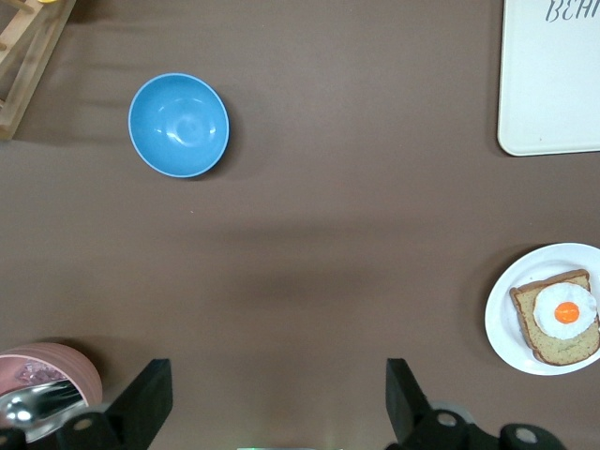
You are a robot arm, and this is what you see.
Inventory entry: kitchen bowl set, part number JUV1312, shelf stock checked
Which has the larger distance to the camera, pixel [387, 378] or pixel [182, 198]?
Pixel [182, 198].
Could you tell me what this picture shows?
A robot gripper is open above a brownish tabletop with a blue bowl, a pink container holding a shiny metal utensil, a white tray, a wooden rack and a white plate of bread topped with a fried egg.
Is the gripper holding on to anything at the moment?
No, it's holding nothing
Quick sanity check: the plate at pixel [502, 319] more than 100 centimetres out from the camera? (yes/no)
No.
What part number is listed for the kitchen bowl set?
JUV1312
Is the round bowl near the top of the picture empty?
Yes, it's empty
